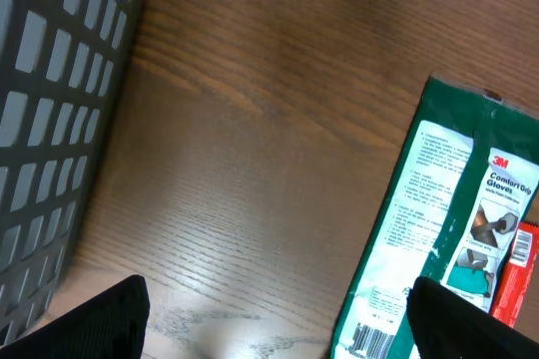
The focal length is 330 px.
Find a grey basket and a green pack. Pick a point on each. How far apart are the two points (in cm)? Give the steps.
Grey basket: pixel (41, 49), depth ≈ 15.2 cm
Green pack: pixel (478, 149), depth ≈ 29.1 cm
Gap in the image plane ≈ 29.6 cm
Depth gap = 29.1 - 15.2 = 13.9 cm
Total distance = √(gap in the image plane² + depth gap²) = √(29.6² + 13.9²) = 32.7 cm
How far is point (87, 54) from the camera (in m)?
0.20
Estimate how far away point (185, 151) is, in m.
0.29
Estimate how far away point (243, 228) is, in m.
0.30
